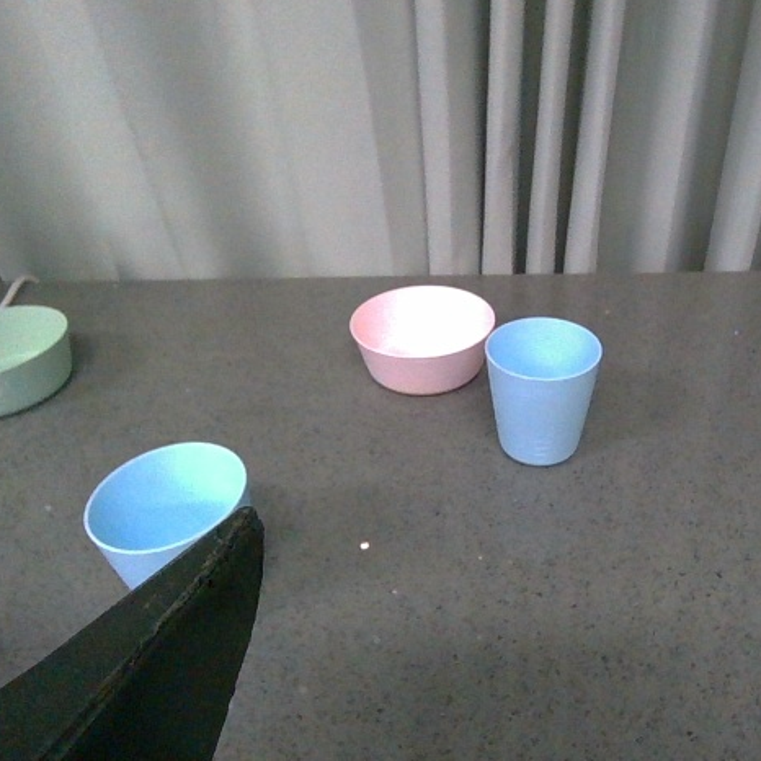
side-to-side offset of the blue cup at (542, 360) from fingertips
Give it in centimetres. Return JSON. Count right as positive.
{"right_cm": 3.9}
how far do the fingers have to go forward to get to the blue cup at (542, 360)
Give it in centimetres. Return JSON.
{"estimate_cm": 33.9}
